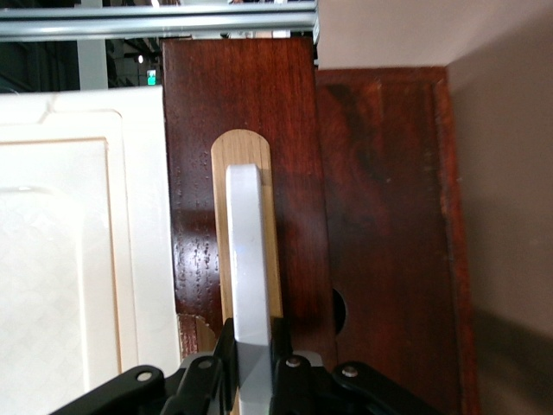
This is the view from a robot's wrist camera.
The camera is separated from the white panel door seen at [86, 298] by 23 cm.
